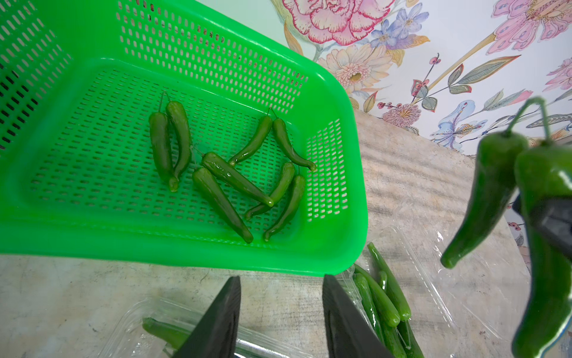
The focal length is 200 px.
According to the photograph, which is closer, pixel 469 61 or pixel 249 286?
pixel 249 286

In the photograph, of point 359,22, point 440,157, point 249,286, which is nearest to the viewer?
point 249,286

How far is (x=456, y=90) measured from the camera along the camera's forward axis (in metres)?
0.419

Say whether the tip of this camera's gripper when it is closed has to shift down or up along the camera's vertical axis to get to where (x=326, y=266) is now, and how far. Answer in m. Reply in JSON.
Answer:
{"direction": "down", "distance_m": 0.026}

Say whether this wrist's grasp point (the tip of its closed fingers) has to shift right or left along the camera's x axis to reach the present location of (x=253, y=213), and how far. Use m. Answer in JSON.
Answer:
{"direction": "left", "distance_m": 0.038}

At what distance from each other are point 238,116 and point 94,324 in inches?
10.55

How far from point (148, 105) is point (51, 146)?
0.331 feet

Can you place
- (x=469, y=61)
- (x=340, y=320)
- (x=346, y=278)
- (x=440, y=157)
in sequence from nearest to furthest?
(x=340, y=320) < (x=346, y=278) < (x=469, y=61) < (x=440, y=157)

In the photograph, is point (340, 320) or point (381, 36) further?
point (381, 36)

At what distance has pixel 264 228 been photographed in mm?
268

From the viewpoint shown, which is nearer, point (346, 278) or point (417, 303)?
point (346, 278)

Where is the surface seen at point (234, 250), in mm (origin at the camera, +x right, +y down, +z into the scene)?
(-37, 54, 154)

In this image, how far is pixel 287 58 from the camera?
10.78 inches

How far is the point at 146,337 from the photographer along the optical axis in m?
0.185

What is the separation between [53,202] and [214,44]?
231 mm

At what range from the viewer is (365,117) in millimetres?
471

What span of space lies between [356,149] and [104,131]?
299 millimetres

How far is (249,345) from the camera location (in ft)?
0.708

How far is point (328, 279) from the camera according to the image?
9.0 centimetres

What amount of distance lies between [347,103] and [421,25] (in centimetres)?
17.8

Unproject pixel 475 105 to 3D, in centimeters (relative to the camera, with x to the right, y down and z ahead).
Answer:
(43.7, -14.7, 45.5)

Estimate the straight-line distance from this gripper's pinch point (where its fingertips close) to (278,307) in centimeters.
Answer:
17.8

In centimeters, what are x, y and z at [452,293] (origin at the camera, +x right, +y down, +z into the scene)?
(31.7, 20.9, 37.5)

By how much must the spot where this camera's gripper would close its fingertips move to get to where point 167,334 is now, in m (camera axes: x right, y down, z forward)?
(-0.097, 0.075, 0.073)

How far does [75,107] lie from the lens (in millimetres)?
223

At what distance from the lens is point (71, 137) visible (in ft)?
0.693

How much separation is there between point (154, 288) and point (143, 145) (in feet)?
0.491
